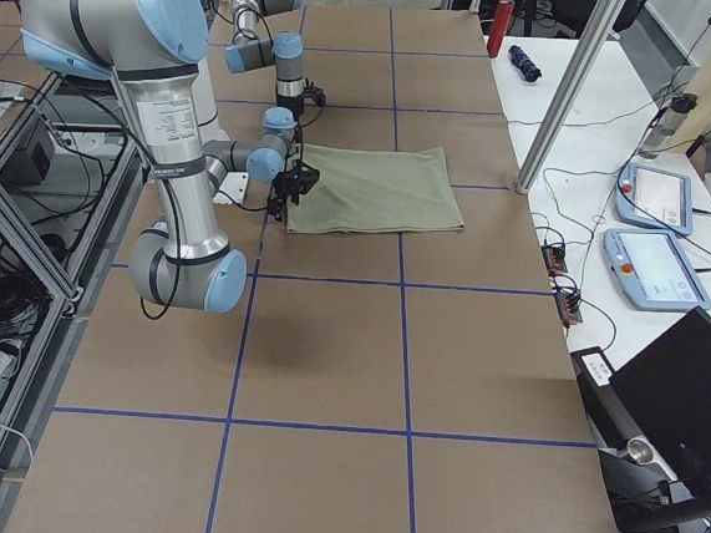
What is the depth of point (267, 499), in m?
0.926
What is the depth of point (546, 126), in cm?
125.0
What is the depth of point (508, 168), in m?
1.500
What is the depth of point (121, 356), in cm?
110.9
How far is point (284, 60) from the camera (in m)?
1.240
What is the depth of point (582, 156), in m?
1.706
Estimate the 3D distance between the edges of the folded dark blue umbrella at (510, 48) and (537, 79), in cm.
23.5
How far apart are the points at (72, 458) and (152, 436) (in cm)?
16.7
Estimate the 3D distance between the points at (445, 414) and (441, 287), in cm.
35.4
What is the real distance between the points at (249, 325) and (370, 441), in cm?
40.6
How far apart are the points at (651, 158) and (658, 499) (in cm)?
127.5
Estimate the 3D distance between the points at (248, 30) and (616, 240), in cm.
129.6
